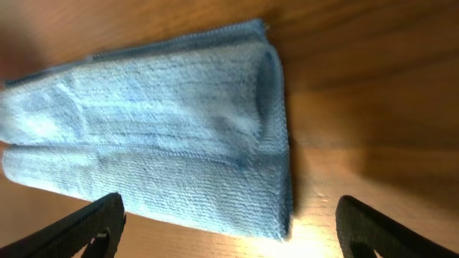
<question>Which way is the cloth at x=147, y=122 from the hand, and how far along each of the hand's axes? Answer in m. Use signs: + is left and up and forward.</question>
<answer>(0.051, 0.013, 0.063)</answer>
